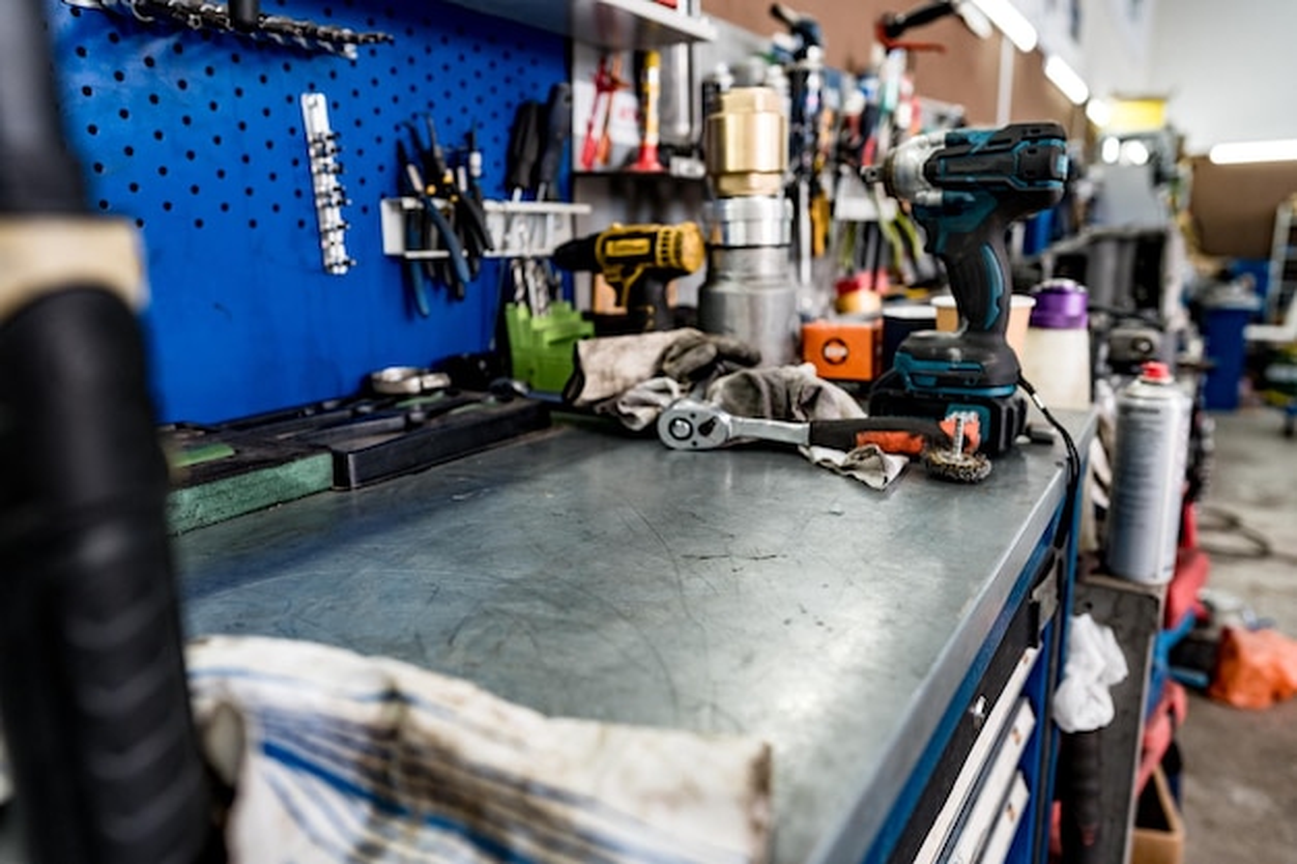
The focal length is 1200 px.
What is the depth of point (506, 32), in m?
1.174
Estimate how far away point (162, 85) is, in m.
0.885
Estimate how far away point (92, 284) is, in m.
0.434
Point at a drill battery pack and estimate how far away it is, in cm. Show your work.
Pixel: (945, 405)
Edges: (871, 394), (1026, 425)
Span in the image = sqrt((1026 - 871)**2 + (425 - 394)**2) = 158 px
Physical span ~ 12.2 cm
Depth = focal length * physical span / span in the image = 1200 * 12.2 / 158 = 92.7 cm
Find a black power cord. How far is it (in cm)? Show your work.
Pixel: (1070, 463)
Edges: (1020, 373), (1061, 550)
Span in the image = sqrt((1061 - 1020)**2 + (550 - 373)**2) = 182 px
Physical span ~ 14.0 cm
Depth = focal length * physical span / span in the image = 1200 * 14.0 / 182 = 92.3 cm
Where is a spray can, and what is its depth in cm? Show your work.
Pixel: (1148, 477)
Edges: (1140, 581), (1157, 363)
Span in the image = sqrt((1157 - 1140)**2 + (581 - 363)**2) = 219 px
Physical span ~ 19.5 cm
Depth = focal length * physical span / span in the image = 1200 * 19.5 / 219 = 106.8 cm
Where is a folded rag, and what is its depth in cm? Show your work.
Pixel: (651, 361)
Edges: (568, 380), (757, 351)
Span in the image = sqrt((757 - 568)**2 + (380 - 351)**2) = 191 px
Physical span ~ 16.6 cm
Depth = focal length * physical span / span in the image = 1200 * 16.6 / 191 = 104.3 cm
